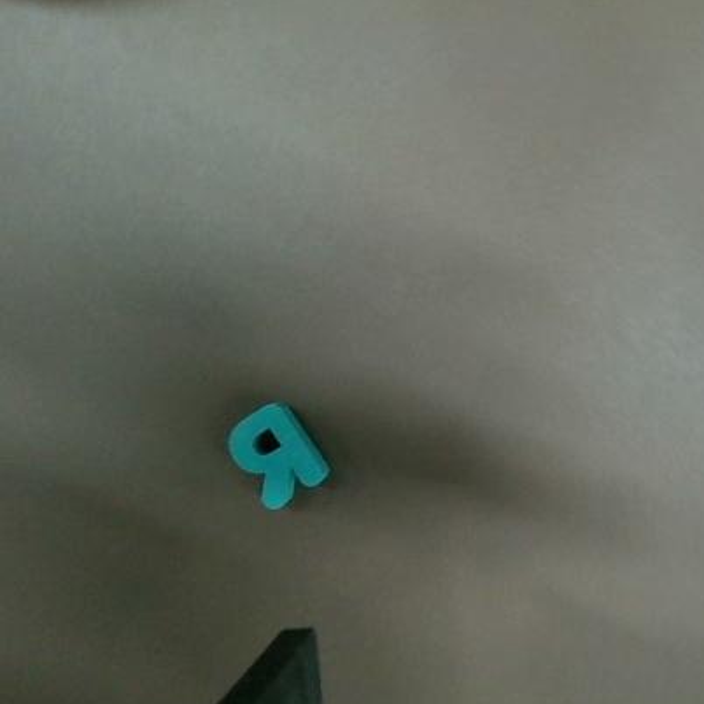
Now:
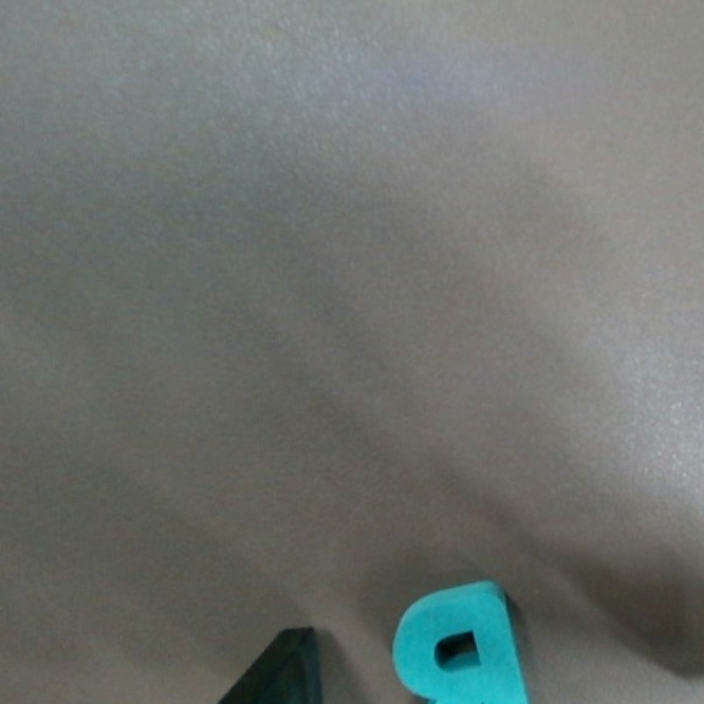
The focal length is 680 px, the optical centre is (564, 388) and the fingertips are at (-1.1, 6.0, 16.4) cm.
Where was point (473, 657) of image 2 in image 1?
[276, 443]
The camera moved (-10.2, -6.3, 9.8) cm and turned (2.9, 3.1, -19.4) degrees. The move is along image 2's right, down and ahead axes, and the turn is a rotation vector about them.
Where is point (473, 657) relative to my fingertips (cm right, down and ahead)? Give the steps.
Same point in image 1: (276, 443)
Lens distortion: small
Corrected for the turn = (276, 443) rotated by (-2.9, -3.1, 19.4) degrees = (224, 371)
Parallax in y = 371 − 657 = -286 px
Pixels from centre = 371 − 388 = -17 px
Depth = (focal length × move down − pixels from centre × move ahead) / parallax = (680 × (-6.3) − (-17) × 9.8) / (-286) = (-4284 − (-166.6)) / (-286) = -4117.4 / (-286) = 14.4 cm
Right of the camera = (x − centre x) × depth / focal length = (473 − 564) × 14.4 / 680 = -1.9 cm
Down from the camera = (y − centre y) × depth / focal length = (657 − 388) × 14.4 / 680 = 5.7 cm
Offset = (right, down, depth) − fingertips = (-1.9, 5.7, 14.4) − (-1.1, 6.0, 16.4) = (-0.8, -0.3, -2.0) cm
Between the fingers? yes
